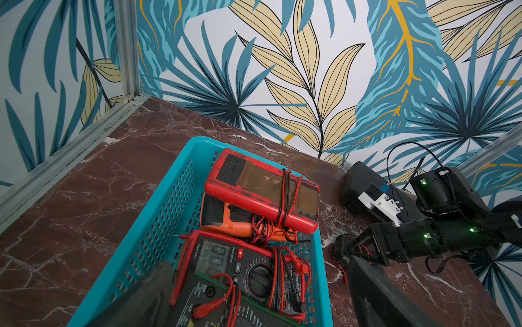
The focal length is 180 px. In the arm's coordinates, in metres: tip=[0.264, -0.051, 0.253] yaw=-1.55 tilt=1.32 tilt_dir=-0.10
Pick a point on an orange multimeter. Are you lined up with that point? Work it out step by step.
Orange multimeter: at (223, 218)
Going straight down, the gripper lands at: (210, 313)
Gap right in the picture ≈ 0.012 m
Gap up in the picture ≈ 0.124 m
Picture right, in the arm's axes = (cos(yaw), sin(yaw)) = (cos(-1.55), sin(-1.55)) = (0.021, -1.000)
Picture up, in the arm's axes = (-sin(yaw), cos(yaw)) = (1.000, 0.021)
Move = gap right * picture right + gap up * picture up = 0.012 * (0.021, -1.000) + 0.124 * (1.000, 0.021) = (0.124, -0.009) m
Target = tip + move = (0.264, -0.051) + (0.124, -0.009) = (0.388, -0.060) m
Distance to move = sqrt(0.124^2 + (-0.009)^2) = 0.124 m
Lined up (within 0.02 m)? 0.124 >= 0.02, so no
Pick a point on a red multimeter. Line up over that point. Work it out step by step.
Red multimeter: at (243, 182)
Going straight down, the gripper lands at: (210, 313)
Gap right in the picture ≈ 0.023 m
Gap up in the picture ≈ 0.159 m
Picture right, in the arm's axes = (cos(yaw), sin(yaw)) = (cos(-1.55), sin(-1.55)) = (0.021, -1.000)
Picture up, in the arm's axes = (-sin(yaw), cos(yaw)) = (1.000, 0.021)
Move = gap right * picture right + gap up * picture up = 0.023 * (0.021, -1.000) + 0.159 * (1.000, 0.021) = (0.159, -0.020) m
Target = tip + move = (0.264, -0.051) + (0.159, -0.020) = (0.423, -0.071) m
Distance to move = sqrt(0.159^2 + (-0.020)^2) = 0.160 m
Lined up before the move (within 0.02 m)? 0.160 >= 0.02, so no
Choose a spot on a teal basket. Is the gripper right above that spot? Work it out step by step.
Teal basket: at (169, 216)
Going straight down, the gripper lands at: (210, 313)
Gap right in the picture ≈ -0.068 m
Gap up in the picture ≈ 0.122 m
Picture right, in the arm's axes = (cos(yaw), sin(yaw)) = (cos(-1.55), sin(-1.55)) = (0.021, -1.000)
Picture up, in the arm's axes = (-sin(yaw), cos(yaw)) = (1.000, 0.021)
Move = gap right * picture right + gap up * picture up = -0.068 * (0.021, -1.000) + 0.122 * (1.000, 0.021) = (0.121, 0.071) m
Target = tip + move = (0.264, -0.051) + (0.121, 0.071) = (0.385, 0.020) m
Distance to move = sqrt(0.121^2 + 0.071^2) = 0.140 m
Lined up (within 0.02 m)? 0.140 >= 0.02, so no
